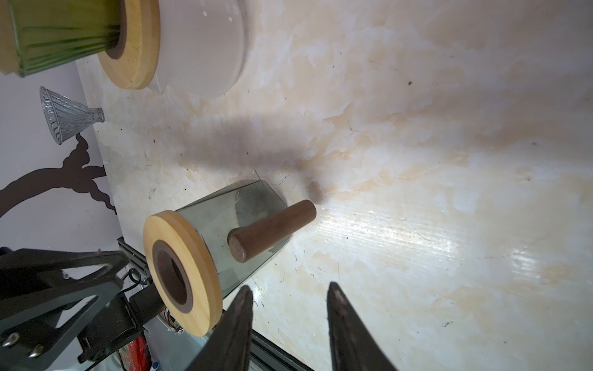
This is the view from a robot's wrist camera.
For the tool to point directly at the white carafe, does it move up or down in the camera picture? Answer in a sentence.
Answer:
For pointing at the white carafe, the required shift in the wrist image is up.
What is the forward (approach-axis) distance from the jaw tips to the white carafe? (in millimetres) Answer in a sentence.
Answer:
Counting only the direction the gripper points, the white carafe is ahead of the jaw tips by 136 mm.
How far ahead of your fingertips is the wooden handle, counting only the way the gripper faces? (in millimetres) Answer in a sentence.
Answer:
Moving straight along its axis, the tool tip reaches the level of the wooden handle after 54 mm.
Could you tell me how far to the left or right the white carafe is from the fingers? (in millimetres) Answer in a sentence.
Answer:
The off-center distance of the white carafe from the gripper centerline is 71 mm left.
